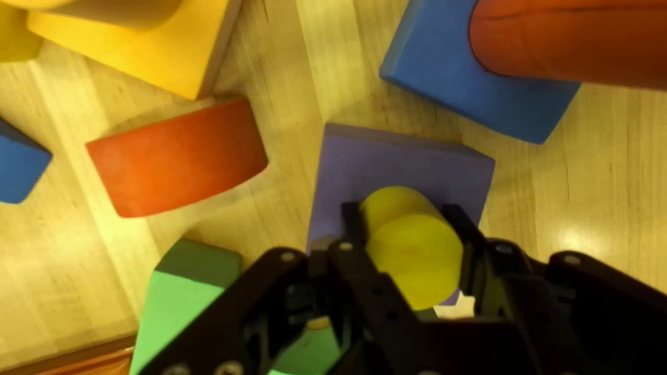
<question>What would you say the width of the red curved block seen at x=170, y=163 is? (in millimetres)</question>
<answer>Roughly 37 millimetres</answer>
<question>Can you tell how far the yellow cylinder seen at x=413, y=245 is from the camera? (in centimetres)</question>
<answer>Roughly 14.2 centimetres</answer>
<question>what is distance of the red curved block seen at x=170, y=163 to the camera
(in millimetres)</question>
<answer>Roughly 161 millimetres</answer>
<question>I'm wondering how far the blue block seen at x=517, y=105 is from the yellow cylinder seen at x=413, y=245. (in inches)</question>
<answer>Roughly 3.0 inches</answer>
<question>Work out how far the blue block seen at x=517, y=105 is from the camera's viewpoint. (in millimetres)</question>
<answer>Roughly 162 millimetres</answer>
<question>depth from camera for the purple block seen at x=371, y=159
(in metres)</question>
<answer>Roughly 0.167 metres</answer>
